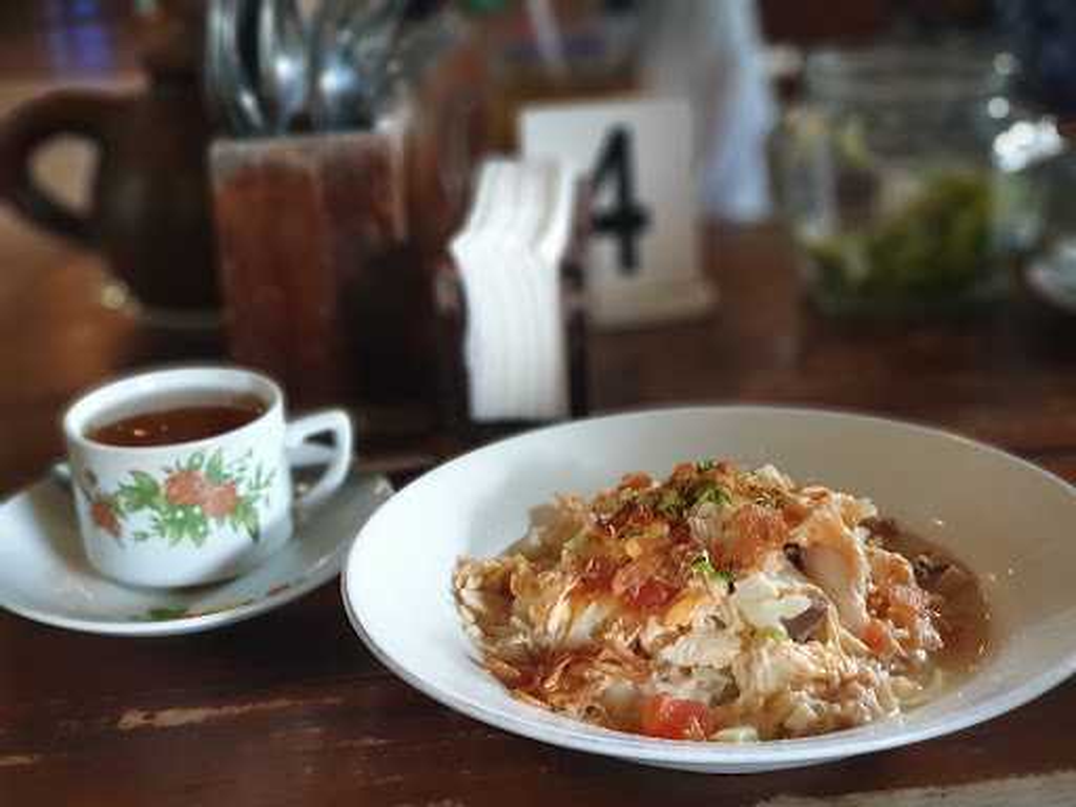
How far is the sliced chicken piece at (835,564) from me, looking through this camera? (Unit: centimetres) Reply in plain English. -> The range from the camera to the sliced chicken piece at (835,564) is 63cm.
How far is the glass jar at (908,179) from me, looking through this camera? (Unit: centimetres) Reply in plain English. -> The range from the camera to the glass jar at (908,179) is 96cm.
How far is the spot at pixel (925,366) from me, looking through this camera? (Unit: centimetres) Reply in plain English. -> The range from the camera to the spot at pixel (925,366) is 90cm.
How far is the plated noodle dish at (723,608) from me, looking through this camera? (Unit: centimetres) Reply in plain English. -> The range from the camera to the plated noodle dish at (723,608) is 61cm.
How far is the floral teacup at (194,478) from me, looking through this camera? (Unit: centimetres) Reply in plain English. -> The range from the camera to the floral teacup at (194,478) is 68cm.
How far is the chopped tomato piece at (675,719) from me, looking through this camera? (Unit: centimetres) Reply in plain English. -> The range from the camera to the chopped tomato piece at (675,719) is 60cm.
